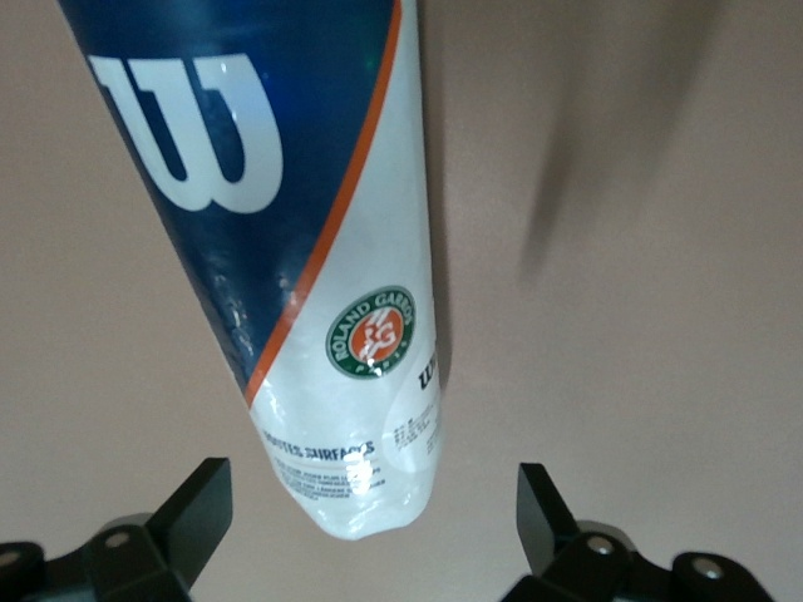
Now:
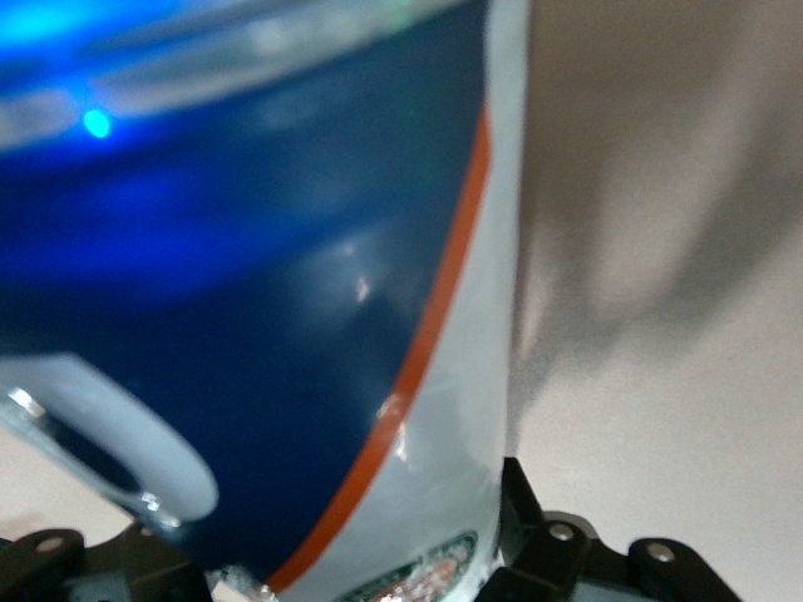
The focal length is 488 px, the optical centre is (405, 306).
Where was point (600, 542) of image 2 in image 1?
on the gripper
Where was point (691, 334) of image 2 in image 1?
[541, 231]
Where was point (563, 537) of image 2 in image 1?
on the gripper
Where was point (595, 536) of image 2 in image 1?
on the gripper
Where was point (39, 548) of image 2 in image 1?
on the gripper
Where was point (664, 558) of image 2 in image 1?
on the gripper
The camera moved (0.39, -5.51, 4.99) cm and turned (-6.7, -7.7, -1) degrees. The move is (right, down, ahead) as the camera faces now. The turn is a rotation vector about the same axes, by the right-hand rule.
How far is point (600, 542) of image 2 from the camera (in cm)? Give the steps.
Same point in image 1: it moves with the camera, so can't triangulate
Depth by eye ≈ 11.2 cm
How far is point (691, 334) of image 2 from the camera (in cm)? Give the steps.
Same point in image 1: (541, 231)
Lens distortion: small
Without the rotation = (541, 231) rotated by (6.7, 7.7, 1) degrees = (622, 169)
Disparity in y = 169 - 334 = -165 px
Pixels from centre = 169 - 306 = -137 px
Depth = (focal length · move down - pixels from centre · move ahead) / disparity = (488 · (-5.51) - (-137) · 4.99) / (-165) = (-2688.88 - (-683.63)) / (-165) = -2005.25 / (-165) = 12.2 cm
